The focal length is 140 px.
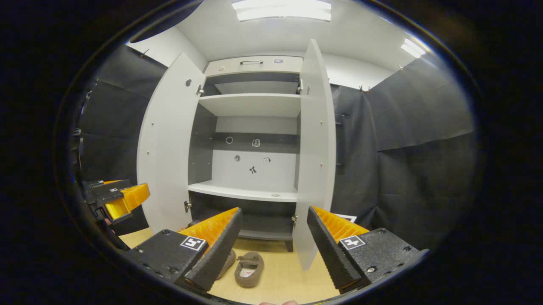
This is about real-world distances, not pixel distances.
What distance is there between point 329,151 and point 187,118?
541mm

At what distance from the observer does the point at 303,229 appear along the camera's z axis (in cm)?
30.6

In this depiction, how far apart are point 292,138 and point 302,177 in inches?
15.90

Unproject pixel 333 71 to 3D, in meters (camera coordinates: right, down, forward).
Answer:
(0.664, -1.031, 1.084)

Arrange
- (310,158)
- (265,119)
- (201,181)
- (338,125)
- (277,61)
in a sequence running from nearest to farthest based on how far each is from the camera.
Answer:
(310,158) < (277,61) < (201,181) < (265,119) < (338,125)

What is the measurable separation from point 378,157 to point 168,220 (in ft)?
4.736

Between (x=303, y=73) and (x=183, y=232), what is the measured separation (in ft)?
1.930

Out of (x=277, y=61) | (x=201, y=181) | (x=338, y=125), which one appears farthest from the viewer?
(x=338, y=125)

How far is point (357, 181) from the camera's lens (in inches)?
37.99

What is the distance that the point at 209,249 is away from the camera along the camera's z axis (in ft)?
0.211

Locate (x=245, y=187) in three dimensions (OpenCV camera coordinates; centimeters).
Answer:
(-15.8, 21.2, 76.6)

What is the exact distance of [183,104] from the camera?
16.22 inches

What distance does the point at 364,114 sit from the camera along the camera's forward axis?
3.202ft

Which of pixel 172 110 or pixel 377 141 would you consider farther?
pixel 377 141

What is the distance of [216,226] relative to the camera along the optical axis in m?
0.101

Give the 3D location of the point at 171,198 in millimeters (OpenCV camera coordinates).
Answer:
(-374, 178, 374)

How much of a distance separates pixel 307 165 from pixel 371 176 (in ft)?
3.177

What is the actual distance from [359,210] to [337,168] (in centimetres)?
52.8

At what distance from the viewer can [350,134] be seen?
998mm

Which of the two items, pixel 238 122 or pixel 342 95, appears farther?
pixel 342 95

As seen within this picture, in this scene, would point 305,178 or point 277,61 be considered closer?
point 305,178

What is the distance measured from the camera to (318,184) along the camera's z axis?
0.843 feet

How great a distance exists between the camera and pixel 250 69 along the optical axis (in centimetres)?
52.0
